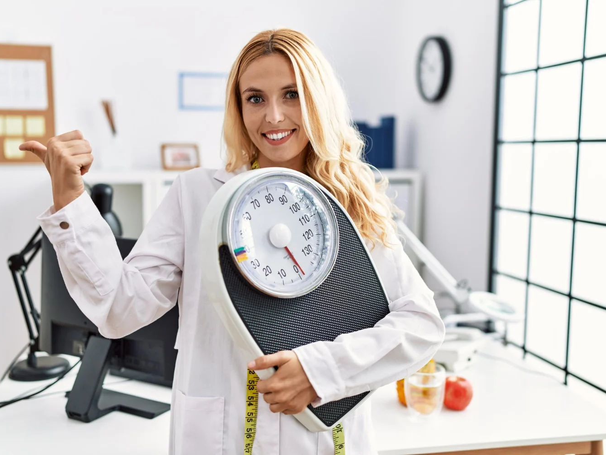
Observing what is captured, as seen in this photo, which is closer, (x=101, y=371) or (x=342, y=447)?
(x=342, y=447)

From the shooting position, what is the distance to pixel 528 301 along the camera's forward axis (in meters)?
2.27

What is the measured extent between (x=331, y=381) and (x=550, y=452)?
891mm

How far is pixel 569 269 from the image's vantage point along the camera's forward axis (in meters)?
2.02

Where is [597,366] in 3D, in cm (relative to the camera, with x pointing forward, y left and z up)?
(191, -101, -48)

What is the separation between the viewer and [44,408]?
1.59m

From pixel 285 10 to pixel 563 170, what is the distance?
5.84ft

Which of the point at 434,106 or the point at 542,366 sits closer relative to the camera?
the point at 542,366

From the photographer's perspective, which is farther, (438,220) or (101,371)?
(438,220)

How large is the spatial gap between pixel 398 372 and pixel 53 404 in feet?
3.65

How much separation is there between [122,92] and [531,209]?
2.07 metres

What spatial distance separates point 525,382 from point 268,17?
2.28 metres

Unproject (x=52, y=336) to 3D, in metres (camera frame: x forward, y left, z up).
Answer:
(1.72, 0.76, -0.33)

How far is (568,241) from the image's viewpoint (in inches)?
80.1

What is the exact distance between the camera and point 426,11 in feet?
9.58

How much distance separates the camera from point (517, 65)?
231 centimetres

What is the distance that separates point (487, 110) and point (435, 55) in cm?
50

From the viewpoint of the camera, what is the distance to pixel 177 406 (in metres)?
1.08

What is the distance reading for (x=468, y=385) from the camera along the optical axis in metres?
1.56

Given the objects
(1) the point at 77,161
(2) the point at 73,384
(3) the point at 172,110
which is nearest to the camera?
(1) the point at 77,161

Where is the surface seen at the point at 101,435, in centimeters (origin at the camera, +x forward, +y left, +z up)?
(144, 51, -52)

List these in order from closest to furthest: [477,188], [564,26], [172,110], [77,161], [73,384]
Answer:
[77,161] → [73,384] → [564,26] → [477,188] → [172,110]

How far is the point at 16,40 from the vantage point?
9.17 ft
